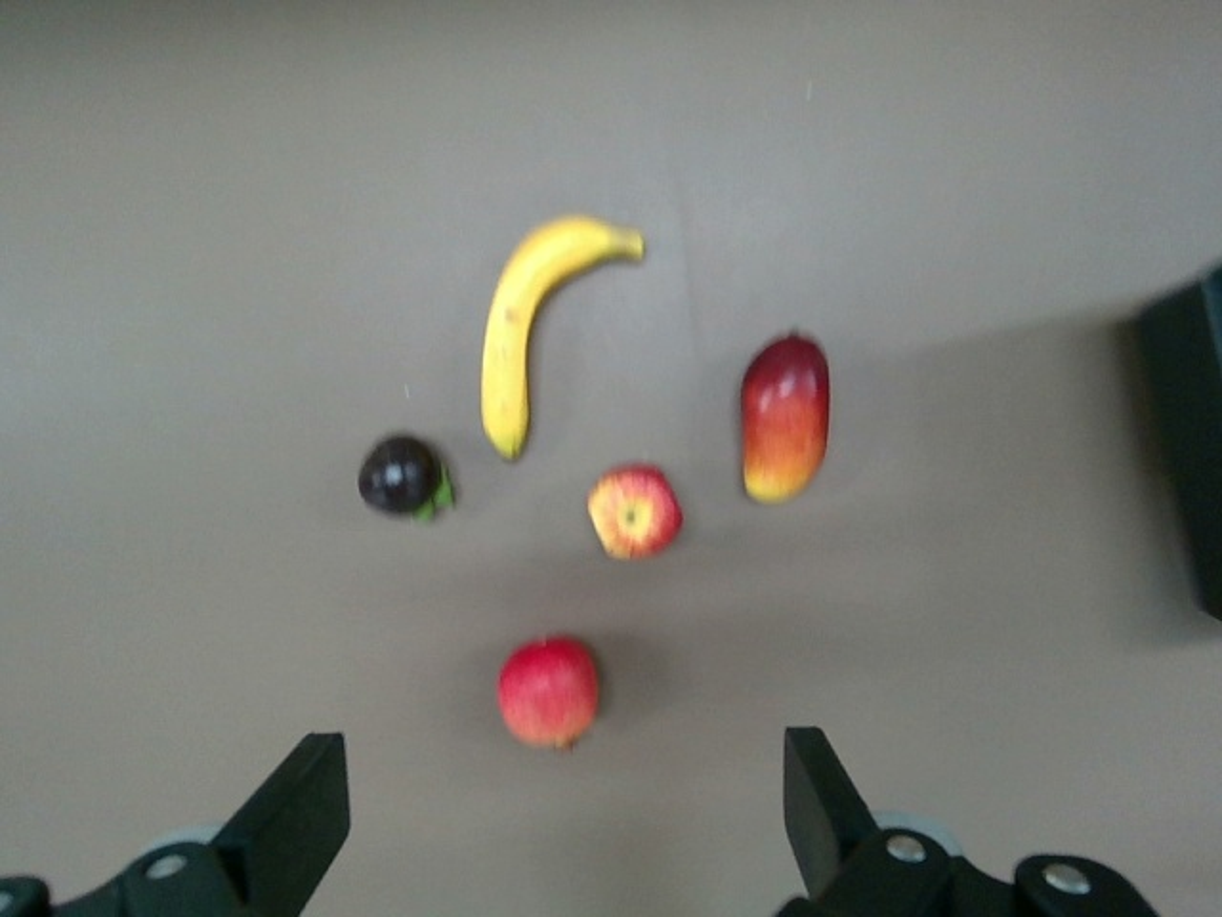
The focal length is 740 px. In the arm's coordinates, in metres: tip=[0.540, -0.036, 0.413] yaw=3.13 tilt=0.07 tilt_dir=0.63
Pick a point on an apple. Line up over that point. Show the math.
Apple: pixel (632, 511)
Where the gripper would land: (630, 490)
Gap right in the picture ≈ 0.001 m
Gap up in the picture ≈ -0.014 m
Picture right, in the arm's axes = (cos(yaw), sin(yaw)) = (cos(3.13), sin(3.13)) = (-1.000, 0.012)
Picture up, in the arm's axes = (-sin(yaw), cos(yaw)) = (-0.012, -1.000)
Move = gap right × picture right + gap up × picture up = 0.001 × (-1.000, 0.012) + (-0.014) × (-0.012, -1.000) = (-0.001, 0.014) m
Target = tip + move = (0.540, -0.036) + (-0.001, 0.014) = (0.539, -0.022) m
Distance to move = √((-0.001)² + 0.014²) = 0.014 m
Lined up to begin with (within 0.02 m)? 0.014 < 0.02, so yes
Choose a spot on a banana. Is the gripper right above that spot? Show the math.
Banana: pixel (516, 325)
Where the gripper would land: (630, 490)
Gap right in the picture ≈ -0.081 m
Gap up in the picture ≈ 0.116 m
Picture right, in the arm's axes = (cos(yaw), sin(yaw)) = (cos(3.13), sin(3.13)) = (-1.000, 0.012)
Picture up, in the arm's axes = (-sin(yaw), cos(yaw)) = (-0.012, -1.000)
Move = gap right × picture right + gap up × picture up = -0.081 × (-1.000, 0.012) + 0.116 × (-0.012, -1.000) = (0.080, -0.117) m
Target = tip + move = (0.540, -0.036) + (0.080, -0.117) = (0.620, -0.153) m
Distance to move = √(0.080² + (-0.117)²) = 0.142 m
Lined up (within 0.02 m)? 0.142 ≥ 0.02, so no
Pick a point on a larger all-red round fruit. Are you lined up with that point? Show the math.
Larger all-red round fruit: pixel (548, 692)
Where the gripper would land: (630, 490)
Gap right in the picture ≈ -0.061 m
Gap up in the picture ≈ -0.148 m
Picture right, in the arm's axes = (cos(yaw), sin(yaw)) = (cos(3.13), sin(3.13)) = (-1.000, 0.012)
Picture up, in the arm's axes = (-sin(yaw), cos(yaw)) = (-0.012, -1.000)
Move = gap right × picture right + gap up × picture up = -0.061 × (-1.000, 0.012) + (-0.148) × (-0.012, -1.000) = (0.063, 0.147) m
Target = tip + move = (0.540, -0.036) + (0.063, 0.147) = (0.603, 0.111) m
Distance to move = √(0.063² + 0.147²) = 0.160 m
Lined up (within 0.02 m)? 0.160 ≥ 0.02, so no
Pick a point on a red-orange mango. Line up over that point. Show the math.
Red-orange mango: pixel (785, 417)
Where the gripper would land: (630, 490)
Gap right in the picture ≈ 0.107 m
Gap up in the picture ≈ 0.049 m
Picture right, in the arm's axes = (cos(yaw), sin(yaw)) = (cos(3.13), sin(3.13)) = (-1.000, 0.012)
Picture up, in the arm's axes = (-sin(yaw), cos(yaw)) = (-0.012, -1.000)
Move = gap right × picture right + gap up × picture up = 0.107 × (-1.000, 0.012) + 0.049 × (-0.012, -1.000) = (-0.108, -0.048) m
Target = tip + move = (0.540, -0.036) + (-0.108, -0.048) = (0.432, -0.084) m
Distance to move = √((-0.108)² + (-0.048)²) = 0.118 m
Lined up to begin with (within 0.02 m)? 0.118 ≥ 0.02, so no
